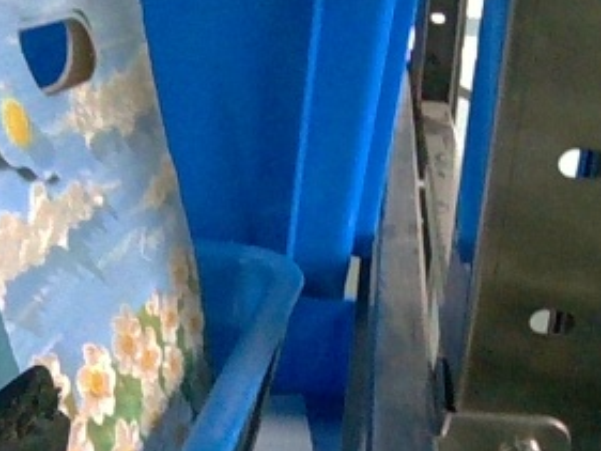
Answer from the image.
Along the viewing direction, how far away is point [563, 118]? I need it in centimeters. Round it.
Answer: 21 centimetres
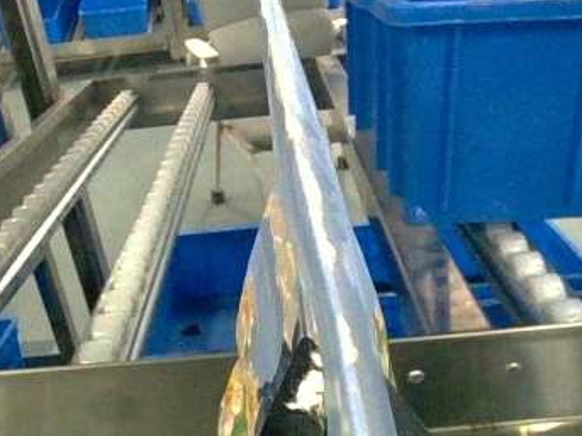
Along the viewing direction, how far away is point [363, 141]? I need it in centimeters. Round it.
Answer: 76 centimetres
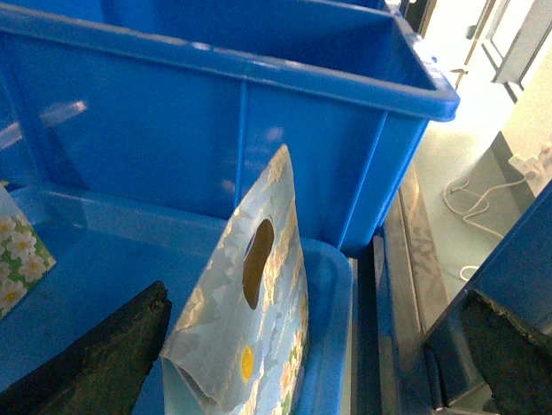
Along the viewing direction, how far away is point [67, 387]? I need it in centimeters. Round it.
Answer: 6 centimetres
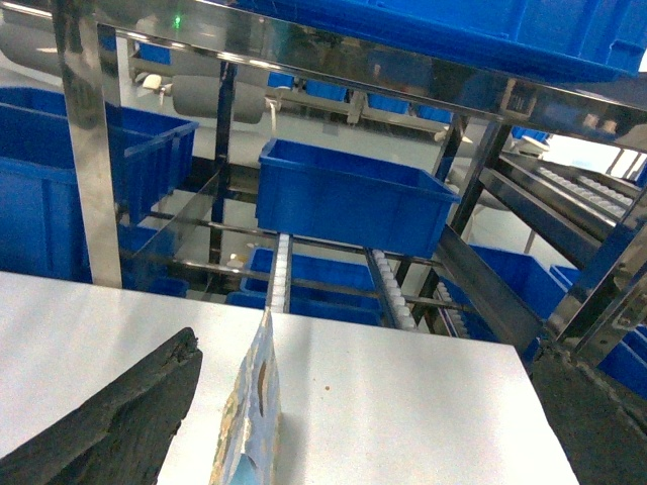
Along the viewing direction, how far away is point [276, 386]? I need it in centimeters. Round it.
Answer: 36 centimetres
